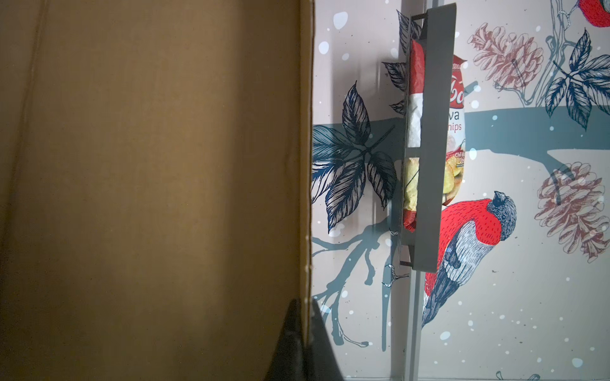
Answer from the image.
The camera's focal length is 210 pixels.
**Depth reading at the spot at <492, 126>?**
Looking through the camera, the spot at <492, 126> is about 0.493m away.

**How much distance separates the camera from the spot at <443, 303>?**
The spot at <443, 303> lies at roughly 0.562m from the camera.

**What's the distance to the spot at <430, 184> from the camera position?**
From the lens, the spot at <430, 184> is about 0.347m away.

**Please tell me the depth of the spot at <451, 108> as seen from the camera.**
The camera sees the spot at <451, 108> at a depth of 0.381m.

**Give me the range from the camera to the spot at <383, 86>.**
By my estimate, the spot at <383, 86> is 0.483m from the camera.

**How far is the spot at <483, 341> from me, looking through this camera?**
Seen from the camera, the spot at <483, 341> lies at a depth of 0.573m.

